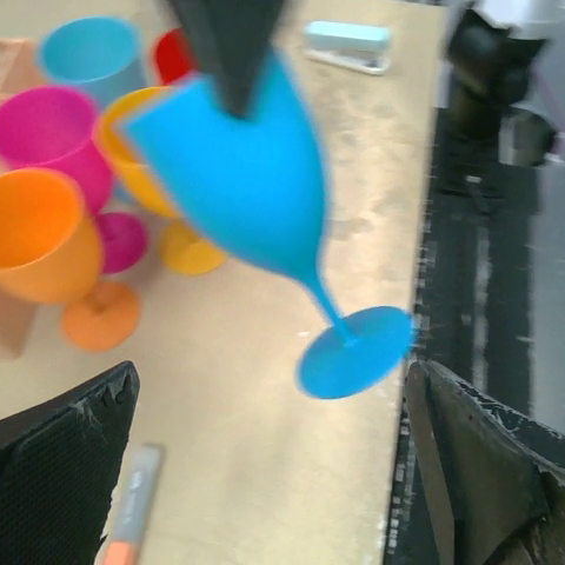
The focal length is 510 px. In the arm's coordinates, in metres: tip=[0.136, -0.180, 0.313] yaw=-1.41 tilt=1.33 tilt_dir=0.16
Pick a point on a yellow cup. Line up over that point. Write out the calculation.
Yellow cup: pixel (105, 132)
Going straight down, the gripper lands at: (304, 496)
Offset right in the picture ≈ -0.147 m
Offset up in the picture ≈ 0.235 m
Picture right, in the arm's axes = (cos(yaw), sin(yaw)) = (cos(-1.41), sin(-1.41)) = (0.160, -0.987)
Picture up, in the arm's axes = (-sin(yaw), cos(yaw)) = (0.987, 0.160)
Move = offset right × picture right + offset up × picture up = -0.147 × (0.160, -0.987) + 0.235 × (0.987, 0.160) = (0.208, 0.183) m
Goal = tip + move = (0.136, -0.180) + (0.208, 0.183) = (0.344, 0.003) m
Distance to move = √(0.208² + 0.183²) = 0.277 m
Lined up before moving (within 0.02 m)? 0.277 ≥ 0.02, so no
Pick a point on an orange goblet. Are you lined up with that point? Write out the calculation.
Orange goblet: pixel (25, 232)
Going straight down, the gripper lands at: (304, 496)
Offset right in the picture ≈ -0.214 m
Offset up in the picture ≈ 0.174 m
Picture right, in the arm's axes = (cos(yaw), sin(yaw)) = (cos(-1.41), sin(-1.41)) = (0.160, -0.987)
Picture up, in the arm's axes = (-sin(yaw), cos(yaw)) = (0.987, 0.160)
Move = offset right × picture right + offset up × picture up = -0.214 × (0.160, -0.987) + 0.174 × (0.987, 0.160) = (0.137, 0.239) m
Goal = tip + move = (0.136, -0.180) + (0.137, 0.239) = (0.273, 0.059) m
Distance to move = √(0.137² + 0.239²) = 0.275 m
Lined up (within 0.02 m)? 0.275 ≥ 0.02, so no
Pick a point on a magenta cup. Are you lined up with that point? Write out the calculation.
Magenta cup: pixel (39, 130)
Going straight down, the gripper lands at: (304, 496)
Offset right in the picture ≈ -0.215 m
Offset up in the picture ≈ 0.262 m
Picture right, in the arm's axes = (cos(yaw), sin(yaw)) = (cos(-1.41), sin(-1.41)) = (0.160, -0.987)
Picture up, in the arm's axes = (-sin(yaw), cos(yaw)) = (0.987, 0.160)
Move = offset right × picture right + offset up × picture up = -0.215 × (0.160, -0.987) + 0.262 × (0.987, 0.160) = (0.224, 0.254) m
Goal = tip + move = (0.136, -0.180) + (0.224, 0.254) = (0.360, 0.074) m
Distance to move = √(0.224² + 0.254²) = 0.339 m
Lined up (within 0.02 m)? 0.339 ≥ 0.02, so no
